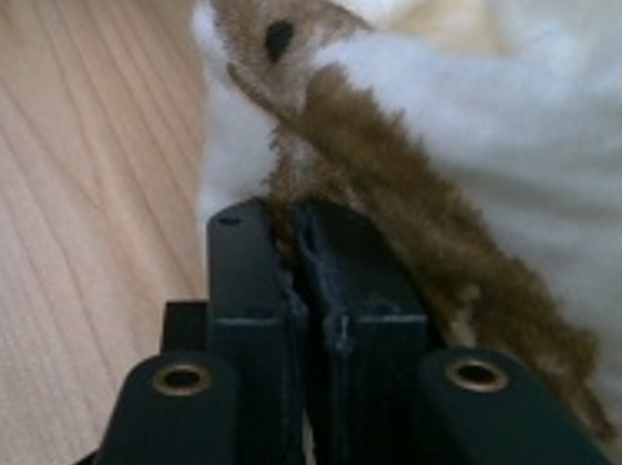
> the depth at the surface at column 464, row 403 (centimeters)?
roughly 6.7 cm
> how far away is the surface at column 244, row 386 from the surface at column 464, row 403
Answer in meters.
roughly 0.022 m
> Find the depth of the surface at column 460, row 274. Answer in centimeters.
roughly 8.8 cm
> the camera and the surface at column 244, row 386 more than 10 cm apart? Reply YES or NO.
NO
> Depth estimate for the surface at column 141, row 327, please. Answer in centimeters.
roughly 12.2 cm
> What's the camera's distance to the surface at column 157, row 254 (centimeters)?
roughly 12.7 cm
